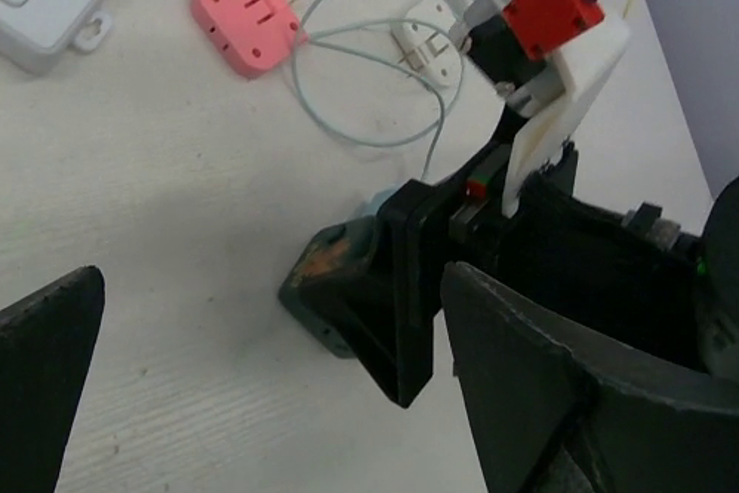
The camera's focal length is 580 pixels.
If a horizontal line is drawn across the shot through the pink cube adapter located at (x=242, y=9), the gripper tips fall below it.
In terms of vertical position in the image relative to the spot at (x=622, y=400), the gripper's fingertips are further up.
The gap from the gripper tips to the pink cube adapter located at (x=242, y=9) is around 0.234 m.
